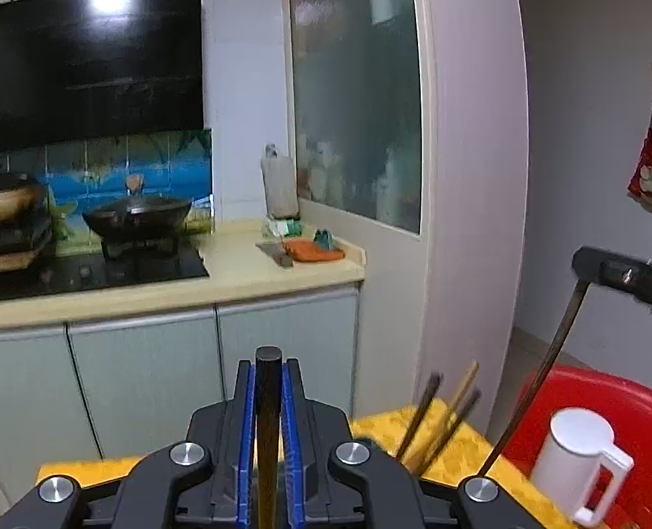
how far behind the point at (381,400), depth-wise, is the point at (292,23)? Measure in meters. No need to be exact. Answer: 0.27m
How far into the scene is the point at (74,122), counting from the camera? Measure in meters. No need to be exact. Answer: 1.06m
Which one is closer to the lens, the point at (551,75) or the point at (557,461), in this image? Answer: The point at (557,461)
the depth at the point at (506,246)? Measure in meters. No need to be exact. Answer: 0.93m
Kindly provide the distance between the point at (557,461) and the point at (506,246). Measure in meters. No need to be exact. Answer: 0.51m
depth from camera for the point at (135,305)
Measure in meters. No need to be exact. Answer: 0.87m
